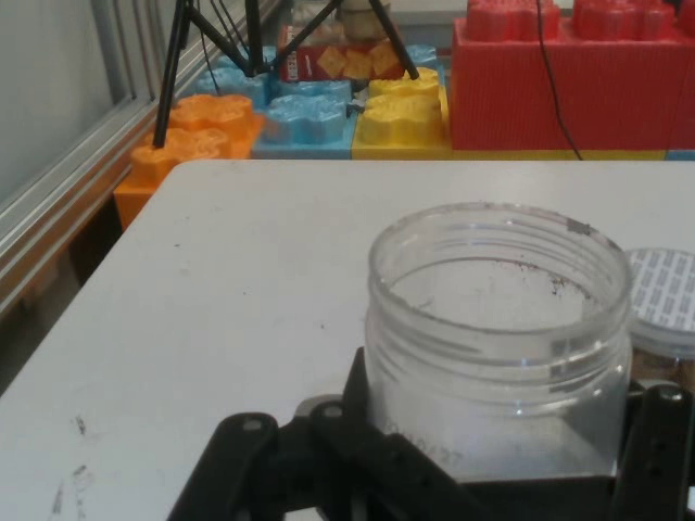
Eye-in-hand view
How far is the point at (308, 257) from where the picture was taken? It's 20.9in away.
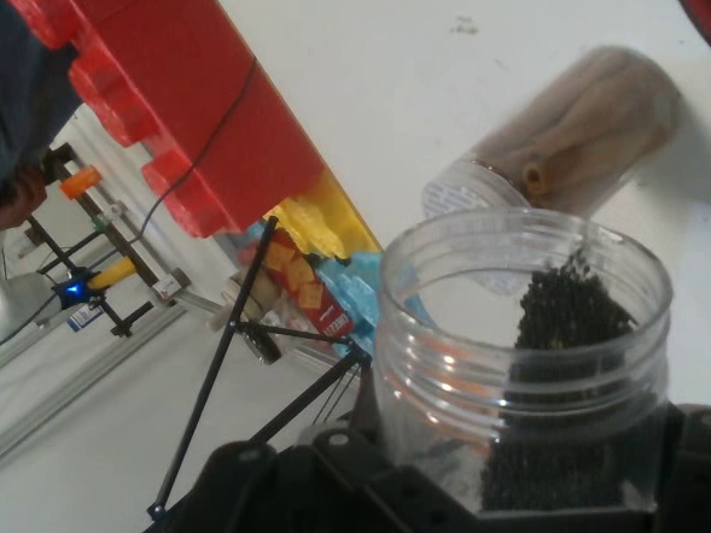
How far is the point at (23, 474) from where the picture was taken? It's 93.1in away.
